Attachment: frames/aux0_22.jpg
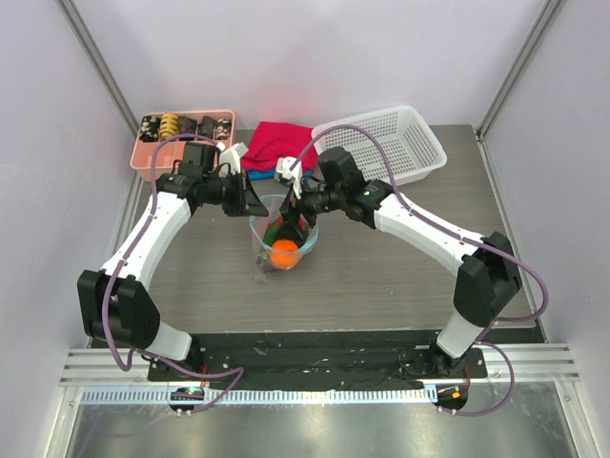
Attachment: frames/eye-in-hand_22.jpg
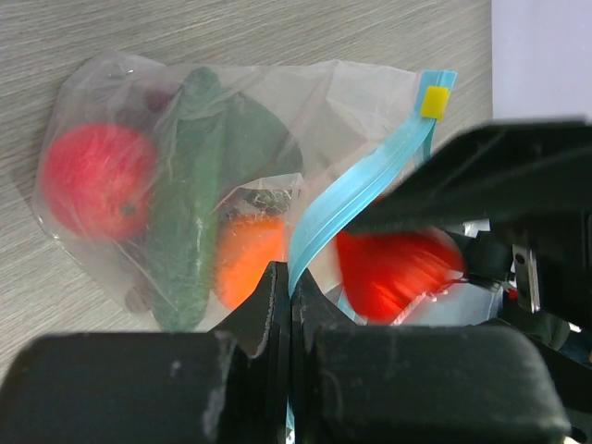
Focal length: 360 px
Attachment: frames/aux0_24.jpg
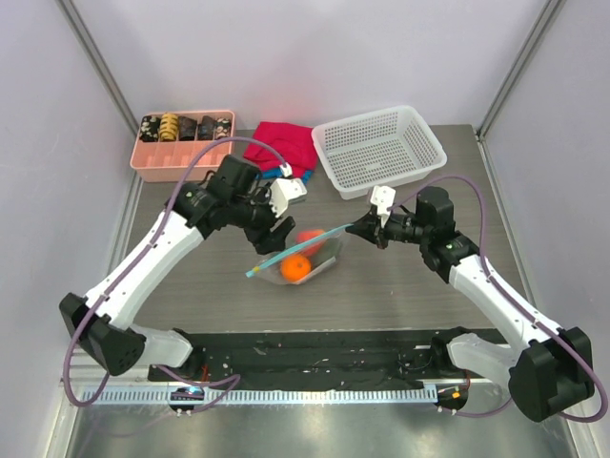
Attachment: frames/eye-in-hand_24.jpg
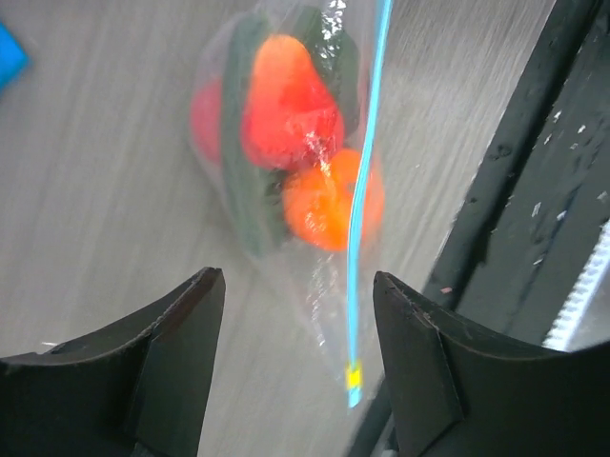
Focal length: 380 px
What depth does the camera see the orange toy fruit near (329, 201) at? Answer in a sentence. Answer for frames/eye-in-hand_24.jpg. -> The orange toy fruit near (329, 201) has a depth from the camera of 25.2cm.
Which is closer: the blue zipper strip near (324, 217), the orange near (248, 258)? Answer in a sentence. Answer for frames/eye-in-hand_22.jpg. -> In the comparison between the blue zipper strip near (324, 217) and the orange near (248, 258), the closer to the camera is the blue zipper strip.
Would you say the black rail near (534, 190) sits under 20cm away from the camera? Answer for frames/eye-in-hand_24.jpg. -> No.
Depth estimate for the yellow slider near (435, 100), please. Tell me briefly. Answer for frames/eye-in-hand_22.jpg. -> The camera depth at the yellow slider near (435, 100) is 16.8cm.
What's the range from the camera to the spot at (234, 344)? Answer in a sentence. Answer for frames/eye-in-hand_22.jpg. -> From where the picture was taken, the spot at (234, 344) is about 3.8cm away.
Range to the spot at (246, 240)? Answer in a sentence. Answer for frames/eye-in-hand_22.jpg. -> Seen from the camera, the spot at (246, 240) lies at a depth of 23.0cm.
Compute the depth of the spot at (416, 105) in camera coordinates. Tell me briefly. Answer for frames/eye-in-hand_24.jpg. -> The camera is separated from the spot at (416, 105) by 36.0cm.
